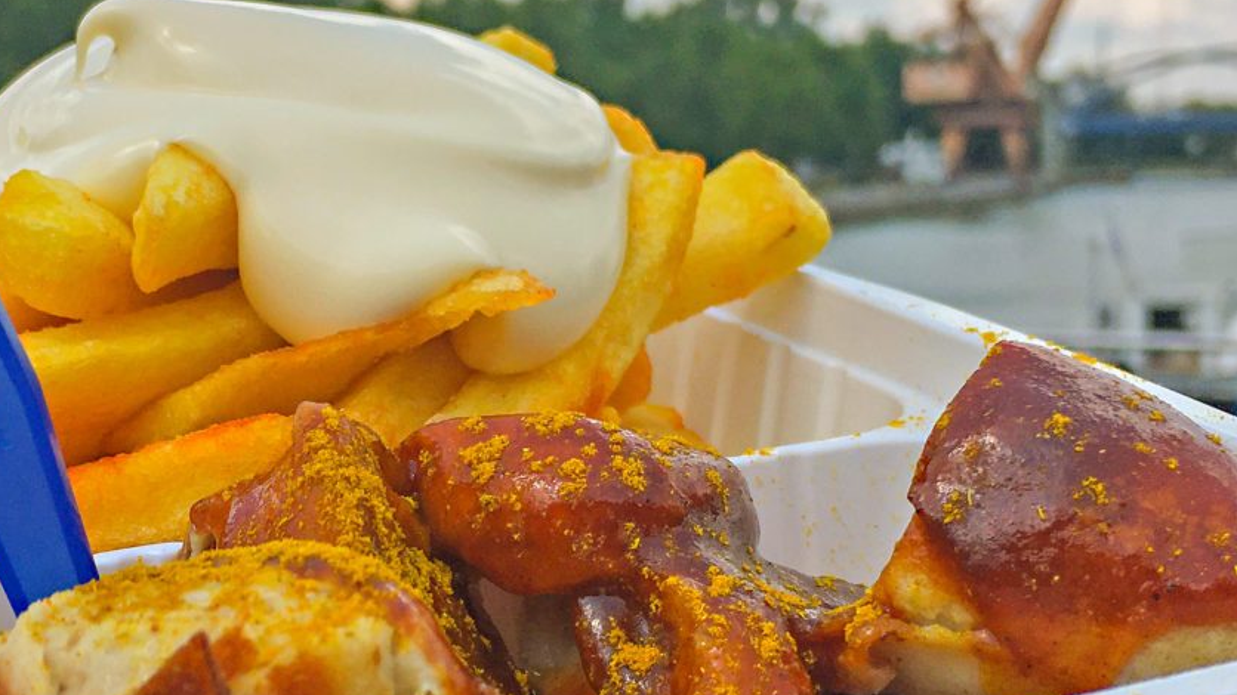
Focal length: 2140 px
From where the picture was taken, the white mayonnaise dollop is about 11.1 inches away.
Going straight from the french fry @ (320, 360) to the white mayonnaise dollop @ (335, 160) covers 1.0 inches.
